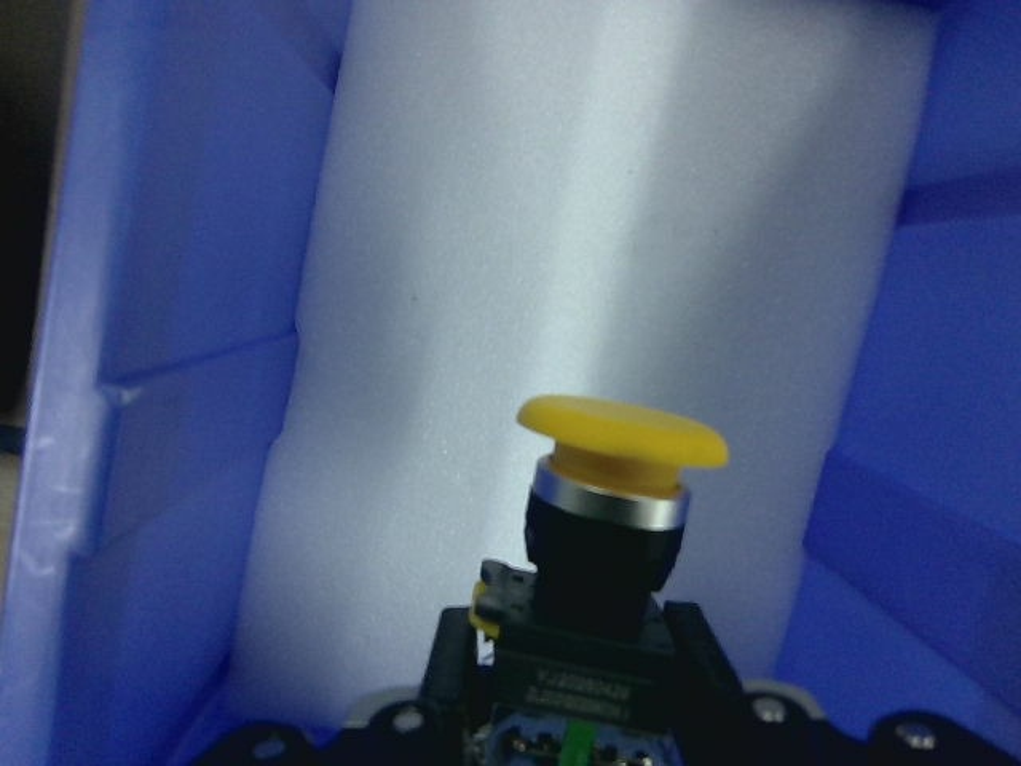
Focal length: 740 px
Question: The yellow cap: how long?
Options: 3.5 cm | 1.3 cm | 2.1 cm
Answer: 3.5 cm

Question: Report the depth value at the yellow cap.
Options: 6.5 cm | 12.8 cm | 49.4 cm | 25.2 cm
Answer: 12.8 cm

